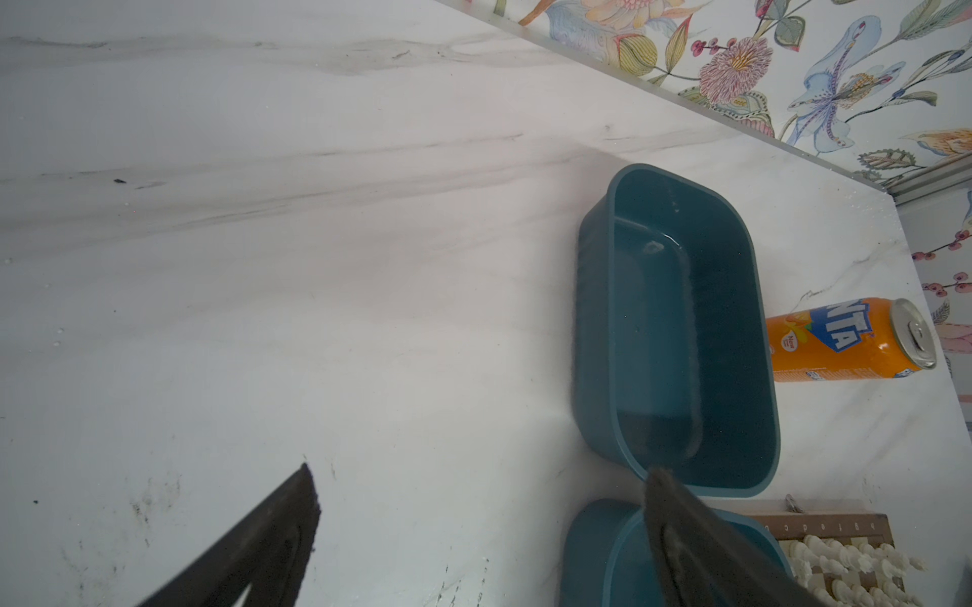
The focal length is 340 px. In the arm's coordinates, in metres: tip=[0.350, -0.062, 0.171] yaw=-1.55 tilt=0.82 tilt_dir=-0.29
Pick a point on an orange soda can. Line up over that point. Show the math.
Orange soda can: pixel (865, 338)
Where the gripper would land: (404, 442)
Error right in the image ≈ 0.365 m
Error up in the image ≈ 0.070 m
Image right, in the arm's axes = (cos(yaw), sin(yaw)) = (cos(-1.55), sin(-1.55)) = (0.021, -1.000)
Image up, in the arm's axes = (-sin(yaw), cos(yaw)) = (1.000, 0.021)
Move = error right × image right + error up × image up = 0.365 × (0.021, -1.000) + 0.070 × (1.000, 0.021) = (0.078, -0.364) m
New position = tip + move = (0.350, -0.062) + (0.078, -0.364) = (0.428, -0.426) m
Distance to move = √(0.078² + (-0.364)²) = 0.372 m
Lined up before the move (within 0.02 m)? 0.372 ≥ 0.02, so no
